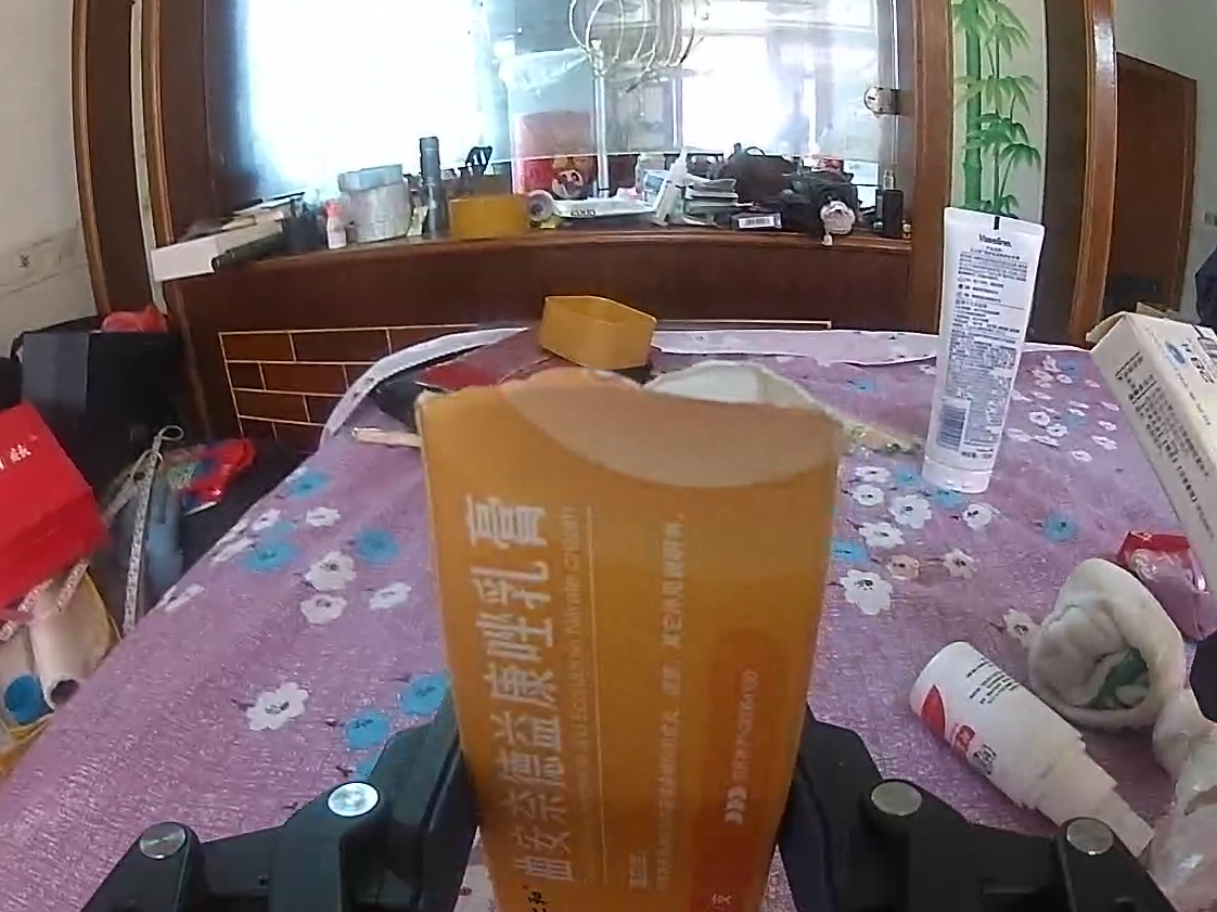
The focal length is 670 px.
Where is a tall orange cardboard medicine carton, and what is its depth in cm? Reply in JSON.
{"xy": [627, 656], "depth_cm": 7.5}
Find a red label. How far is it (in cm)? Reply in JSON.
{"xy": [935, 711], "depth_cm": 19.5}
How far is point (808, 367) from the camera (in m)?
0.537
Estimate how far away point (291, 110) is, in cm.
96.0
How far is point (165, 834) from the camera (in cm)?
6.2
